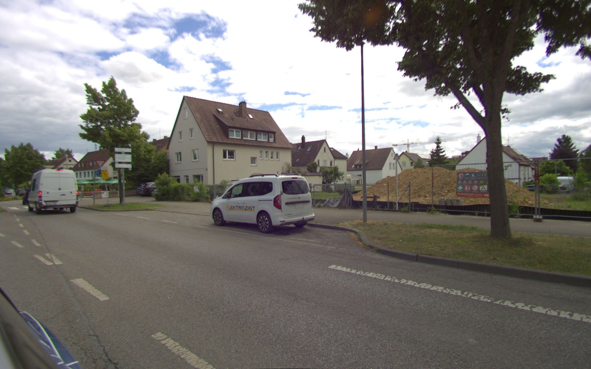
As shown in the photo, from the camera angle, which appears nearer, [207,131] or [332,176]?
[207,131]

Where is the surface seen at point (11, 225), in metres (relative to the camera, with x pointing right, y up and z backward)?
(-11.98, -1.74, -13.16)

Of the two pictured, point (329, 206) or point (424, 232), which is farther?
point (329, 206)

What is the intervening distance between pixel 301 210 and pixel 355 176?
169 ft

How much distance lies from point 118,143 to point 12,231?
12515mm

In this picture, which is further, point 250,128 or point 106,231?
point 250,128

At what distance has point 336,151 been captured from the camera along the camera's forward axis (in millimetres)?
59537

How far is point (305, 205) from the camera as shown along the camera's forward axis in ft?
33.0

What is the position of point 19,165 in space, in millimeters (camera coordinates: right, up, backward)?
(-51827, 3243, -58579)

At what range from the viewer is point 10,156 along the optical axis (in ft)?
227

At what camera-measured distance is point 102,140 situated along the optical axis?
69.7 ft

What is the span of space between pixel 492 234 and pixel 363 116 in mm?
5210

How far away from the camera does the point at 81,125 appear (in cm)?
2139

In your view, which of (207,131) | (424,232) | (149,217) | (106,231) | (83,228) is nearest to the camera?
(424,232)

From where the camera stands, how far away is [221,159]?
3751 cm

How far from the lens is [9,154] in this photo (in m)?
70.2

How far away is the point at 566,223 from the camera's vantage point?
922 cm

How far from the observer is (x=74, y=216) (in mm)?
17036

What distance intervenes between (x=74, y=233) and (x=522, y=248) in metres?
12.8

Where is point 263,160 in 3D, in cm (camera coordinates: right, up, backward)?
(-375, 302, -4247)

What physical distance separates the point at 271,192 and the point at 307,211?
143 cm

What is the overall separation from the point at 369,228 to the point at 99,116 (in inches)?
836

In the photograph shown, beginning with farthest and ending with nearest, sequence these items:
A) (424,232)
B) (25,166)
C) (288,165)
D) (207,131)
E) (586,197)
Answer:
(25,166) > (288,165) > (207,131) > (586,197) > (424,232)
